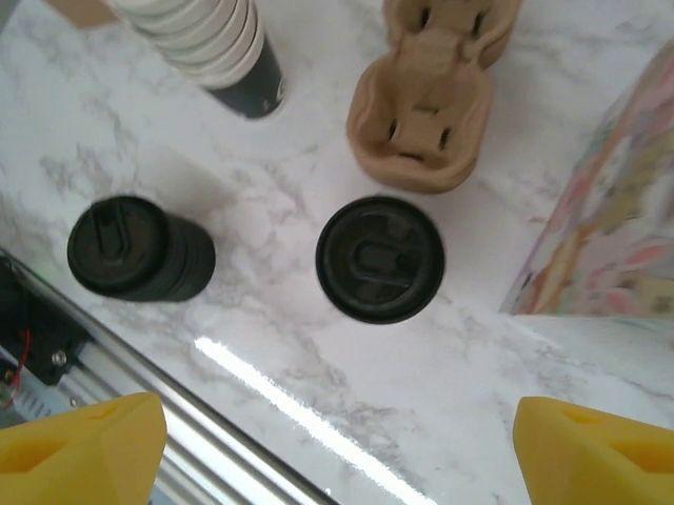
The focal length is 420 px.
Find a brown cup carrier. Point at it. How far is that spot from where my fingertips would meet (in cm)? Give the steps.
Where the fingertips would meet: pixel (339, 415), depth ≈ 9.3 cm
Brown cup carrier: pixel (422, 99), depth ≈ 35.9 cm
Ahead = object depth − fingertip depth = 35.9 − 9.3 = 26.6 cm
Right of the fingertips ≈ 7.4 cm
Down from the fingertips ≈ -17.2 cm
Distance = √(ahead² + right² + down²) = √(26.6² + 7.4² + (-17.2)²) = 32.5 cm
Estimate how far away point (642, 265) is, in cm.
14.0
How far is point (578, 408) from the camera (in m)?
0.08
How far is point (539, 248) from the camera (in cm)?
33.2
